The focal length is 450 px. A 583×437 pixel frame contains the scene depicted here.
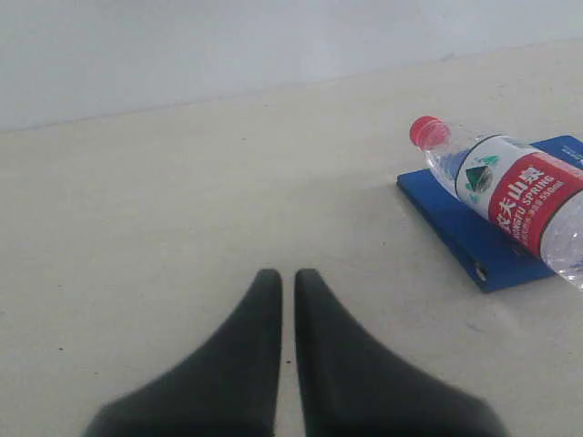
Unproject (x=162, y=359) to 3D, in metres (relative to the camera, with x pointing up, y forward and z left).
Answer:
(-0.106, 0.298, 0.084)

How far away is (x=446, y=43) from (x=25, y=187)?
0.598 metres

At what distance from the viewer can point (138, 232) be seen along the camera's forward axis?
1.345 feet

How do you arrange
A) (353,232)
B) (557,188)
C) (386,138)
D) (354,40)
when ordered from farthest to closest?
1. (354,40)
2. (386,138)
3. (353,232)
4. (557,188)

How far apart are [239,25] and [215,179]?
0.849ft

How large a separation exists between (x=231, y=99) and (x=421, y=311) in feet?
1.441

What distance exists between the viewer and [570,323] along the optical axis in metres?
0.293

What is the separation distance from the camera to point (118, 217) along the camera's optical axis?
1.419 feet

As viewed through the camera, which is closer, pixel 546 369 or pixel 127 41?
pixel 546 369

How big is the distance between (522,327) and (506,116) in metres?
0.308

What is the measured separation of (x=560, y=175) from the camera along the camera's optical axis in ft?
0.843

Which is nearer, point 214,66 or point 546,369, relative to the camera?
point 546,369

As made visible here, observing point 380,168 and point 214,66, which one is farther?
point 214,66

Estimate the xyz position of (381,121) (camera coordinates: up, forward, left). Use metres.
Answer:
(0.093, 0.546, -0.111)

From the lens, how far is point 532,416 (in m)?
0.247

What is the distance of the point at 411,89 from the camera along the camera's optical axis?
613 mm

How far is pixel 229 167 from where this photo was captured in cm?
49.0

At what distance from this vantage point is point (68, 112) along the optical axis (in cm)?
63.2

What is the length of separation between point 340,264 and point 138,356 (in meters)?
0.159

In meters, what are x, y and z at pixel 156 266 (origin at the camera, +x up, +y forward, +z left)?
(-0.056, 0.372, 0.110)

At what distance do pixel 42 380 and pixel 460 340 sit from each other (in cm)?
27.1

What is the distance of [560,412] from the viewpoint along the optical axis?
0.812ft

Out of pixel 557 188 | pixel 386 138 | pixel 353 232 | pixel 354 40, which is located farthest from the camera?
pixel 354 40
